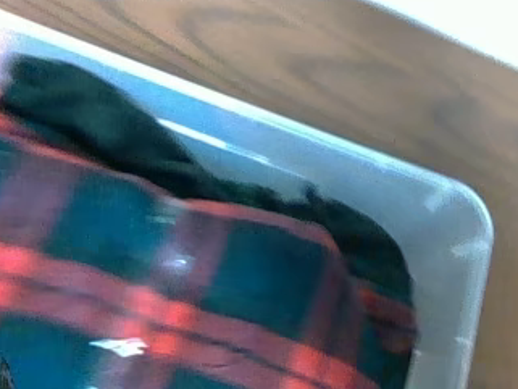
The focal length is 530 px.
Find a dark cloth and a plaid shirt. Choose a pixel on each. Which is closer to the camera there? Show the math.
Dark cloth: pixel (87, 118), depth ≈ 29.4 cm
Plaid shirt: pixel (8, 252), depth ≈ 22.8 cm
Depths: 22.8 < 29.4
Closer to the camera: plaid shirt
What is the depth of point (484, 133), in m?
0.488
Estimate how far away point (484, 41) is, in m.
0.479
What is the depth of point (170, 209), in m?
0.258
